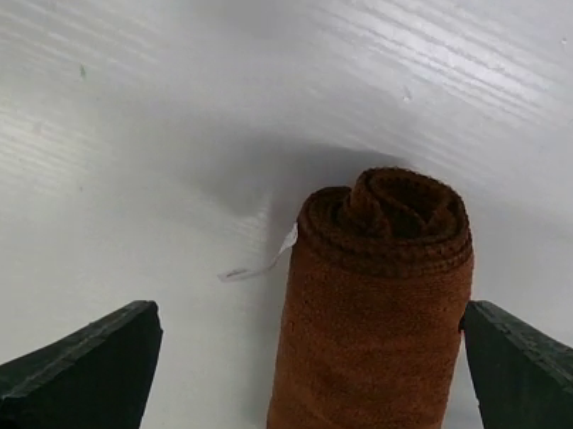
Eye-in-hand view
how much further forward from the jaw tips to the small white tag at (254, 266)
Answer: 3 in
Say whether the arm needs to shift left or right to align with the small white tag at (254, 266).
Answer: left
